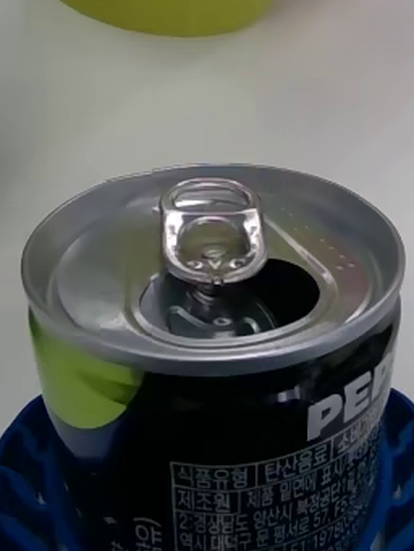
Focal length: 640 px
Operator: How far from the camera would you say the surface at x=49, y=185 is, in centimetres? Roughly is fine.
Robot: ~27 centimetres
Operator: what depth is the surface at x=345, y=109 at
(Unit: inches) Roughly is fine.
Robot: ~13 inches
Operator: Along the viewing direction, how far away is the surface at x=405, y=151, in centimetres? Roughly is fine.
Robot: ~32 centimetres
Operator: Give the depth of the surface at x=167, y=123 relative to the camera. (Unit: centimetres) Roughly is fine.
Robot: ~30 centimetres
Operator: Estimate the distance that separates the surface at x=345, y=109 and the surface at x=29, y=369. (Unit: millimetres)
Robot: ~215 millimetres
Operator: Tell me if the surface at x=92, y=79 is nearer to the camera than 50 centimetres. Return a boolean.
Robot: true
